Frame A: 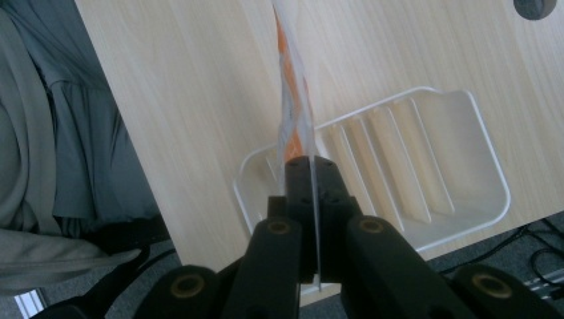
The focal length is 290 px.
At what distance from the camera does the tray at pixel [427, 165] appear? roughly 34.0 cm
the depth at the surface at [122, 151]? roughly 42.0 cm
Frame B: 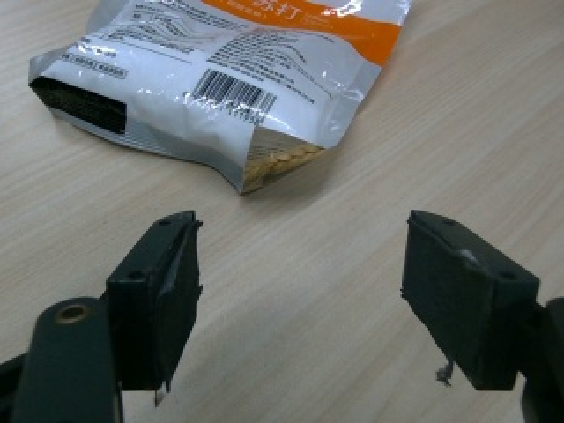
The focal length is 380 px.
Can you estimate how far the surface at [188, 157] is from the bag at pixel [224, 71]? roughly 3.9 cm
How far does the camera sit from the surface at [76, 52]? roughly 16.0 cm
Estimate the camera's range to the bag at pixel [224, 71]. roughly 15.7 cm
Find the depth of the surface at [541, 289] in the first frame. roughly 101.5 cm
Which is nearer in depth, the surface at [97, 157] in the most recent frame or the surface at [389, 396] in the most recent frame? the surface at [389, 396] in the most recent frame
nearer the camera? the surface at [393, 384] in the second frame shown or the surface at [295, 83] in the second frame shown the surface at [393, 384] in the second frame shown
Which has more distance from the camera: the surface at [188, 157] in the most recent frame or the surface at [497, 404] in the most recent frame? the surface at [188, 157] in the most recent frame
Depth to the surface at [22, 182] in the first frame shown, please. roughly 37.4 cm
